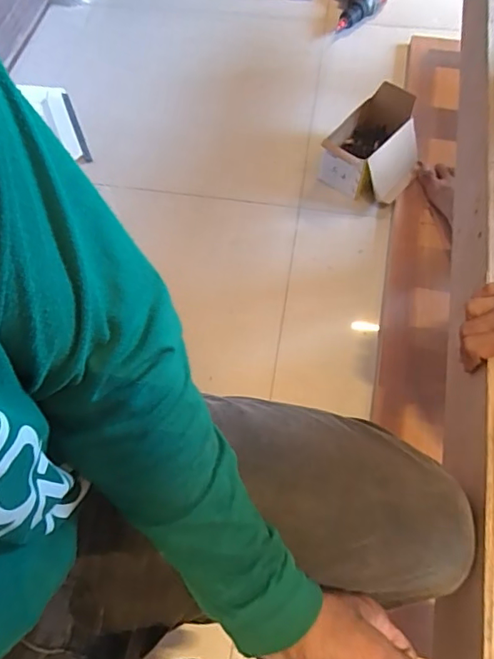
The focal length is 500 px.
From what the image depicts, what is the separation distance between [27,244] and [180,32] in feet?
4.211

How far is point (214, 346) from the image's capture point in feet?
2.744

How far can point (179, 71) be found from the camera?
120.2cm

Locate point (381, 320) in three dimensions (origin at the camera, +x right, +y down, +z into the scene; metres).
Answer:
(0.219, -0.015, 0.841)

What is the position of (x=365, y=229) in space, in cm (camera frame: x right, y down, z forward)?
(22.0, -18.8, 95.2)

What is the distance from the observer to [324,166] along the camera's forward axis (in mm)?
960

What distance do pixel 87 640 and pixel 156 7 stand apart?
1432 millimetres

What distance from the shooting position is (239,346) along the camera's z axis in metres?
0.842

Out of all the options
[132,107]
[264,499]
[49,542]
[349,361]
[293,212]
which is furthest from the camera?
[132,107]

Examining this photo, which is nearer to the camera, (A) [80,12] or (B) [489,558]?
(B) [489,558]

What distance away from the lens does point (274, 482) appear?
398 mm

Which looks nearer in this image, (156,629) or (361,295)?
(156,629)

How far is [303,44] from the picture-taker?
1.267 meters

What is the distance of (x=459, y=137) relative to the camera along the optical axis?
1.007 meters

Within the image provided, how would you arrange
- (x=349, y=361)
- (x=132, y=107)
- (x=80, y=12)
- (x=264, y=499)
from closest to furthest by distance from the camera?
(x=264, y=499)
(x=349, y=361)
(x=132, y=107)
(x=80, y=12)

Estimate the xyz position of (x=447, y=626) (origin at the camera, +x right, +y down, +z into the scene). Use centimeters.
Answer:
(18.2, 27.2, 47.1)

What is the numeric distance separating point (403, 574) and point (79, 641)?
0.254 metres

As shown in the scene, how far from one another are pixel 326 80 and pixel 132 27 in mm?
547

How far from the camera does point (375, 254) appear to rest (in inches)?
36.33

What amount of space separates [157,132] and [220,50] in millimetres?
304

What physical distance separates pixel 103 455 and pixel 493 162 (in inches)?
22.14

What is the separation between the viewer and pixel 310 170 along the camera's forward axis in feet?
3.294
